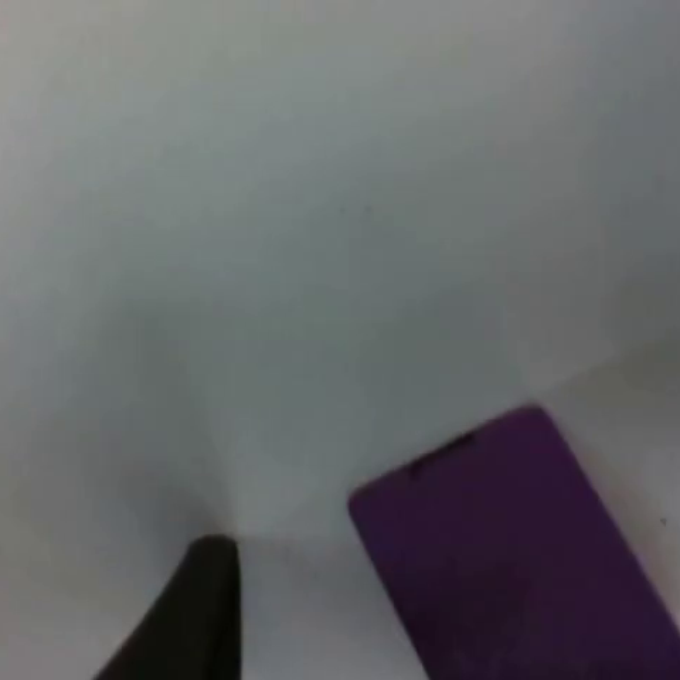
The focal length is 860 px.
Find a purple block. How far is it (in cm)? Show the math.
Pixel: (507, 554)
Opposite edges: (415, 647), (624, 536)
Size in pixels = √((624 − 415)² + (647 − 536)²) = 237 px
Physical size ≈ 3.0 cm
Depth = focal length × physical size ÷ size in pixels = 860 × 3.0 ÷ 237 = 10.9 cm
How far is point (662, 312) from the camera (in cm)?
11.9
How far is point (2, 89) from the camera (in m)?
0.095
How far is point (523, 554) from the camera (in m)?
0.109
